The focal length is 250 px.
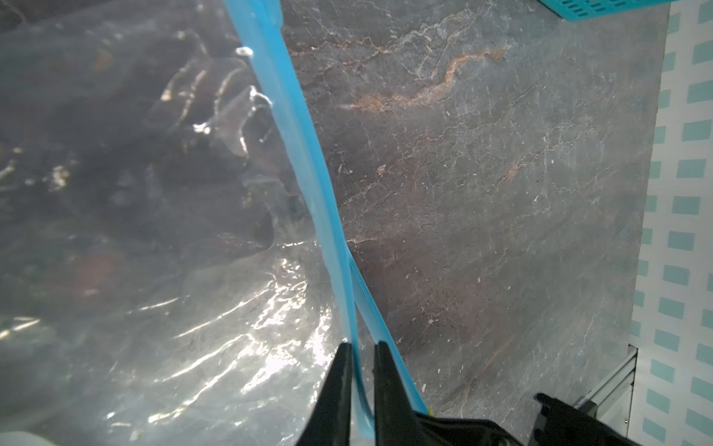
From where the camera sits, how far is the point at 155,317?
11.8cm

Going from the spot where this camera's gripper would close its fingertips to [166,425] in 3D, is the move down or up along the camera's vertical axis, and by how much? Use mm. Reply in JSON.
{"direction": "down", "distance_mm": 47}

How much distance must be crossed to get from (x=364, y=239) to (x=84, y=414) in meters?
0.152

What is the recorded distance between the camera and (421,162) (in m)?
0.187

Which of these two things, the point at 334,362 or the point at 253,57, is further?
the point at 253,57

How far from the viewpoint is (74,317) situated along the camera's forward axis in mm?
105

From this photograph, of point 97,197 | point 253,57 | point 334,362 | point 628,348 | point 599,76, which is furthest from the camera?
point 628,348

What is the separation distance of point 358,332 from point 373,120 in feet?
0.447

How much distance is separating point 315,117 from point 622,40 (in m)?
0.462

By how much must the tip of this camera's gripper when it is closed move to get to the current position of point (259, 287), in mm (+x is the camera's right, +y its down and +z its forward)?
(-56, -13, 45)

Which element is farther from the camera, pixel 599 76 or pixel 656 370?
pixel 656 370

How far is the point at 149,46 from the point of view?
10.7cm

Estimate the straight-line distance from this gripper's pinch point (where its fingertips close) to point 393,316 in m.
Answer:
0.099

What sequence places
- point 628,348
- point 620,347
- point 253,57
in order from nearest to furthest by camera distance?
point 253,57 < point 620,347 < point 628,348

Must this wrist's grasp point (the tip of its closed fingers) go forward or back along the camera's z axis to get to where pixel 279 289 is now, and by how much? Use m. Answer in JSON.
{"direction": "forward", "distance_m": 0.051}

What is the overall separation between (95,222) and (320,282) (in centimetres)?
10.7

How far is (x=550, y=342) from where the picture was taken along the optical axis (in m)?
0.320

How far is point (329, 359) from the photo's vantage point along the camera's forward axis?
6.52 inches

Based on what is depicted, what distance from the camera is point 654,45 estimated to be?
40.3 centimetres

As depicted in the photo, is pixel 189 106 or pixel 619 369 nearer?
pixel 189 106

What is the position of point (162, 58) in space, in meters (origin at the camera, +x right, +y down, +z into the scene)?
(-0.088, -0.065, 0.110)

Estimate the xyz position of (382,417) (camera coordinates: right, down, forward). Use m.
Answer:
(0.005, 0.048, 0.063)

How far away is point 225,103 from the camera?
12.3cm

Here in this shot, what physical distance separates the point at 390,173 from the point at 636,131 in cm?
48.5

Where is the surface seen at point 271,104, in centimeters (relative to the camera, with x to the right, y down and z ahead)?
(-4.8, -5.5, 13.3)

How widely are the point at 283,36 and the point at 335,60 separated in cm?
3.1

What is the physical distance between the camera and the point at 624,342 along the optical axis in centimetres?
47.0
